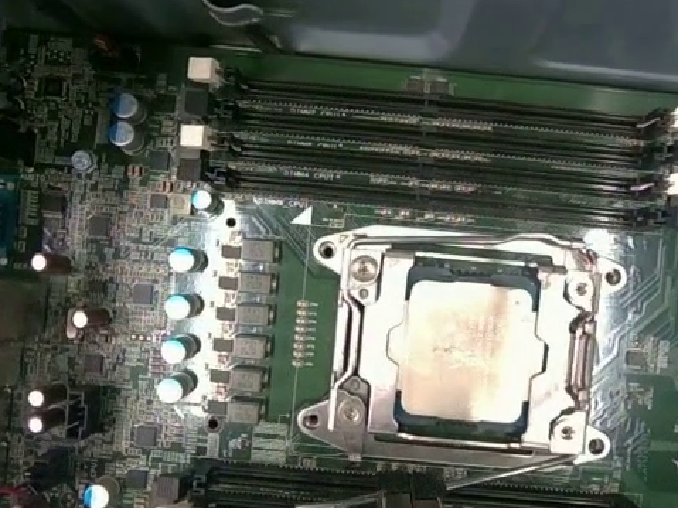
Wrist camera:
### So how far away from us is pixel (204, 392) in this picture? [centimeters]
18.7

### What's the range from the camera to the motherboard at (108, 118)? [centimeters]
19.3

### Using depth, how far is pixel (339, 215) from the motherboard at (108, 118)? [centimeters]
8.3

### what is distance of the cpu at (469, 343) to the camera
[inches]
6.9

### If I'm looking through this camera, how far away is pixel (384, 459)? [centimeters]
18.2

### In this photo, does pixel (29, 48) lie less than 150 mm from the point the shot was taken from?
No.

